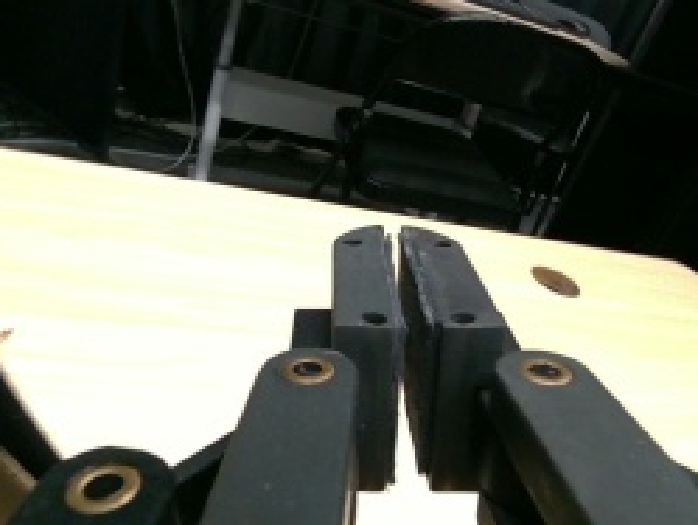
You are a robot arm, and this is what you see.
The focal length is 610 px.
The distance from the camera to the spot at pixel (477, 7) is 54.0 in.
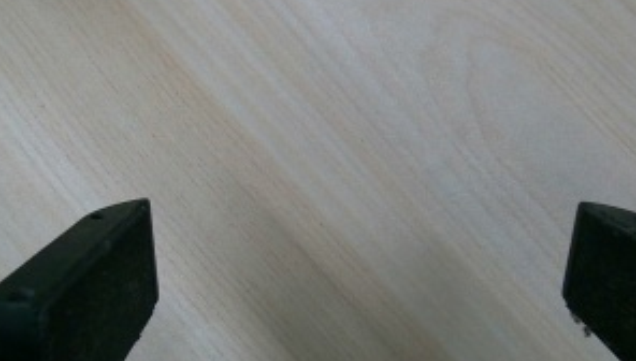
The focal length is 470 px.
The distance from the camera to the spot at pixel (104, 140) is 5.5 in.
